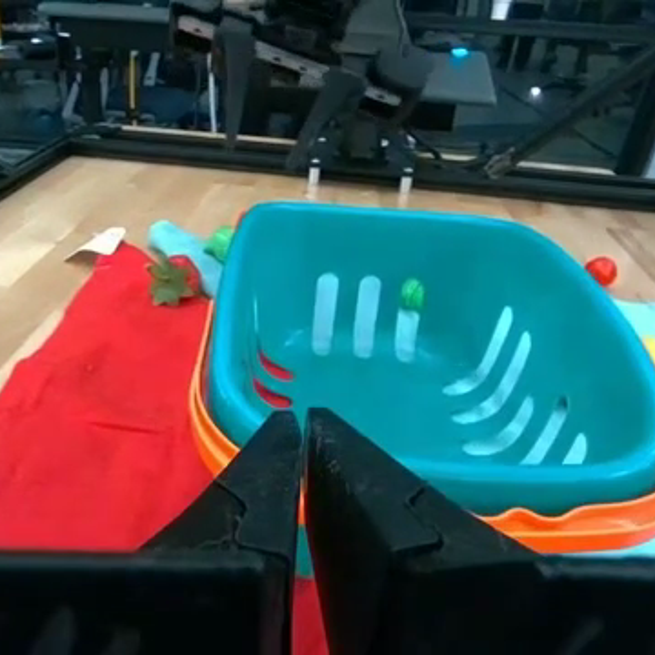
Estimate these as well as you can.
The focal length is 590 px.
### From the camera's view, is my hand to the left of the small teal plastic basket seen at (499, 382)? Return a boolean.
True

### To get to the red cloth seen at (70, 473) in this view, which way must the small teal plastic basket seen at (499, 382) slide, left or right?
Left

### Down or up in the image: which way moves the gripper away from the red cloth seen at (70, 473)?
Up

